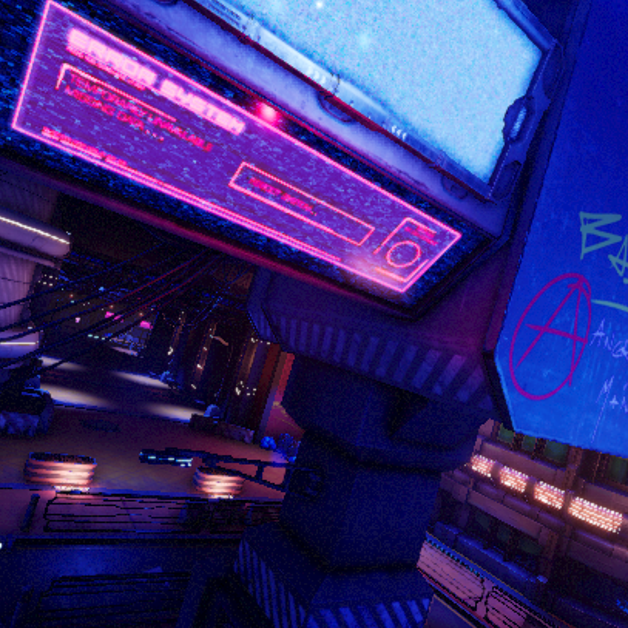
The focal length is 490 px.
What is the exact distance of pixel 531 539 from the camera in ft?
66.1

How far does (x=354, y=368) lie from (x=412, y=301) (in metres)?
2.43

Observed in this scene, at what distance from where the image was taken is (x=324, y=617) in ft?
26.1

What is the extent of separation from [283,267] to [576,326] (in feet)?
11.9

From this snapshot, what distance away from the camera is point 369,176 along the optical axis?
15.0ft

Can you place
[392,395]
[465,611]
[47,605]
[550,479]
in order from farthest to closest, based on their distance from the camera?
[550,479] → [465,611] → [47,605] → [392,395]

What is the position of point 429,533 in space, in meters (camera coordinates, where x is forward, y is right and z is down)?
(24.19, 5.98, 11.21)

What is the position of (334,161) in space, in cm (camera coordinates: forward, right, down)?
(441, 20, -133)

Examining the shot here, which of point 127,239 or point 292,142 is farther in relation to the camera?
point 127,239

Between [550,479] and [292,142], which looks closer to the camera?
[292,142]

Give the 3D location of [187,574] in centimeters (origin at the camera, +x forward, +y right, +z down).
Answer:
(1254, -311, 657)

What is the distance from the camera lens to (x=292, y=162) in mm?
4375

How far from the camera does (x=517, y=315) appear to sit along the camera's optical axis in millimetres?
5139

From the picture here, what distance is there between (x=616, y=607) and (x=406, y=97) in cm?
2167

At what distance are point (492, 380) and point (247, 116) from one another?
3553 millimetres

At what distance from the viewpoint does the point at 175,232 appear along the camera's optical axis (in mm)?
4888

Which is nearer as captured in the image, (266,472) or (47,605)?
(47,605)

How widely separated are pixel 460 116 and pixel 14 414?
2506 cm

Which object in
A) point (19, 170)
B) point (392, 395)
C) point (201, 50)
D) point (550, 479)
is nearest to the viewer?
point (201, 50)

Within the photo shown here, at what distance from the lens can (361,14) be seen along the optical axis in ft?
12.4

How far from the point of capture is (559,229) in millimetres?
5354

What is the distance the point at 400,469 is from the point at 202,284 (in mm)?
25947

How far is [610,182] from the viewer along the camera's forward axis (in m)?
5.77
